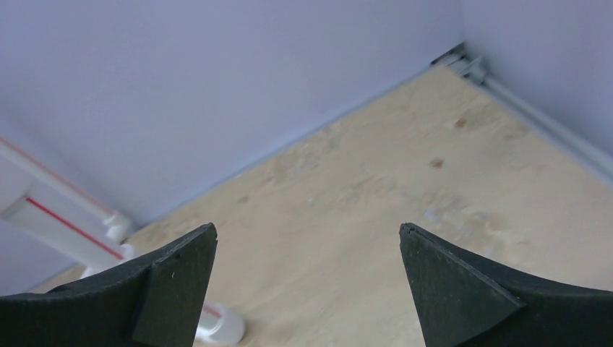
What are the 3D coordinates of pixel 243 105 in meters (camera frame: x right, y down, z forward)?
(-0.120, -0.125, 0.543)

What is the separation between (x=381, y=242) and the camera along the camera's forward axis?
0.365 m

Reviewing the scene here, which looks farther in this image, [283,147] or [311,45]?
[283,147]

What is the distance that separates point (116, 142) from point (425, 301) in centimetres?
57.8

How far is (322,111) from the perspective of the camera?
0.578 m

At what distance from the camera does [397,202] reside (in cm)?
39.1

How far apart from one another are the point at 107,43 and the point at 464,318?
0.539 metres

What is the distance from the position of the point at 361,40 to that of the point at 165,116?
35.1 cm

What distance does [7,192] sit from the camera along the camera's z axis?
0.657 ft

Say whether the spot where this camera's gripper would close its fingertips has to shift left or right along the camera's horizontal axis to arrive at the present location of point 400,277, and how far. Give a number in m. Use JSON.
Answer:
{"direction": "right", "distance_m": 0.095}

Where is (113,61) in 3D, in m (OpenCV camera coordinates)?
(-0.294, -0.171, 0.459)

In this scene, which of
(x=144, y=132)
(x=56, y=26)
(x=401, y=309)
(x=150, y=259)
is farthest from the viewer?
(x=144, y=132)

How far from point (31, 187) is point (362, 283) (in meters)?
0.302

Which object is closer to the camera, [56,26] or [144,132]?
[56,26]

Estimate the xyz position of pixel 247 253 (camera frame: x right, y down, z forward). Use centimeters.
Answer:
(-9.3, 10.9, 45.2)

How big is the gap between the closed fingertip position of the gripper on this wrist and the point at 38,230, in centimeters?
20.1

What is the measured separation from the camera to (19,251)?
645 millimetres

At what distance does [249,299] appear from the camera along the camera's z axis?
0.398 m

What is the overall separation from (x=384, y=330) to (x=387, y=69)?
16.71 inches

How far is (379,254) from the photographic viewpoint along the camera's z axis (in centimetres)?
35.6

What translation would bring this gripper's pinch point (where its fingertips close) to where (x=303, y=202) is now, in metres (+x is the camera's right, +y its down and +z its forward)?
(-0.012, 0.010, 0.319)

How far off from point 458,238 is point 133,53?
50.1 cm

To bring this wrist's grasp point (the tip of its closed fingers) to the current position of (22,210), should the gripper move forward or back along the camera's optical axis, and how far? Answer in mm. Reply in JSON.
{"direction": "forward", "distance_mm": 58}

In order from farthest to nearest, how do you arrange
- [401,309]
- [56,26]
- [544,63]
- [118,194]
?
[118,194]
[56,26]
[544,63]
[401,309]

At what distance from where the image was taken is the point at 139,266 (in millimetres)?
92

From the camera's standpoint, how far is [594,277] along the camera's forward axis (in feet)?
0.838
